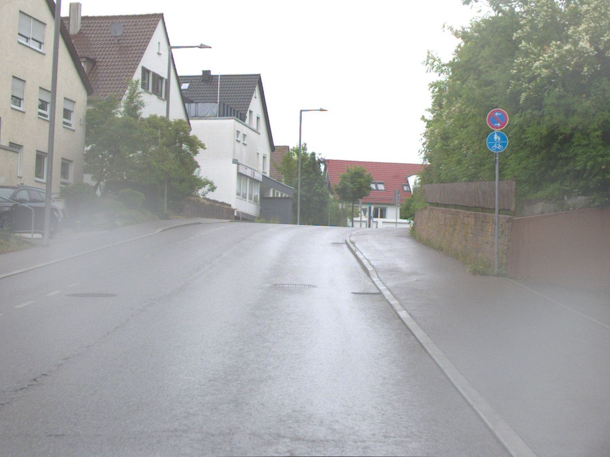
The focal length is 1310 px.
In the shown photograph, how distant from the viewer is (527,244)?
2511 cm

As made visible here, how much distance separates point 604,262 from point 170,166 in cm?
3417

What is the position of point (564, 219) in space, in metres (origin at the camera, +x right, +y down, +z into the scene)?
(4.97, -0.18, 24.98)

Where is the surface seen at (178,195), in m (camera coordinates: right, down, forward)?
(-6.41, -1.67, 66.55)

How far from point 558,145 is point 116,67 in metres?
47.0

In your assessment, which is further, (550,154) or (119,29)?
(119,29)

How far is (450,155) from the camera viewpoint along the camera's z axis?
43621mm

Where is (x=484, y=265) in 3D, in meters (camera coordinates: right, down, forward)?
(3.52, 0.72, 25.57)

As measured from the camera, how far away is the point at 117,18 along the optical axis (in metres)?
73.9

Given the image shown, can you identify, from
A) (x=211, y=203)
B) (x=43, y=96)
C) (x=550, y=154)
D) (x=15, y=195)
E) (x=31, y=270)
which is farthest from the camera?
(x=211, y=203)

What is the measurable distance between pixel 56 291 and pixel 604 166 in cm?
1059

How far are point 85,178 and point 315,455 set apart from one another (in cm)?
5080

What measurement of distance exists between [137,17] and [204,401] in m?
65.6

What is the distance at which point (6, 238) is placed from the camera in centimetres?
3360

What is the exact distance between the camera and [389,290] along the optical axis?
21895mm

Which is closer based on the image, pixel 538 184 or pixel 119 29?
pixel 538 184

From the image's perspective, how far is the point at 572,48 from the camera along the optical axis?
24598 millimetres

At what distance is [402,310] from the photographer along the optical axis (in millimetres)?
17946

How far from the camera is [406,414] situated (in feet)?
31.2

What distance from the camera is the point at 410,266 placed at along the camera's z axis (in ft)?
89.5

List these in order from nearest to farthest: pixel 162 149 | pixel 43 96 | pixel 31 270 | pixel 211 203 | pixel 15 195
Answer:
pixel 31 270 < pixel 15 195 < pixel 43 96 < pixel 162 149 < pixel 211 203

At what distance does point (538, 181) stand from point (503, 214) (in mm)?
1459

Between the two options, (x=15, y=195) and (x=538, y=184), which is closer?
(x=538, y=184)
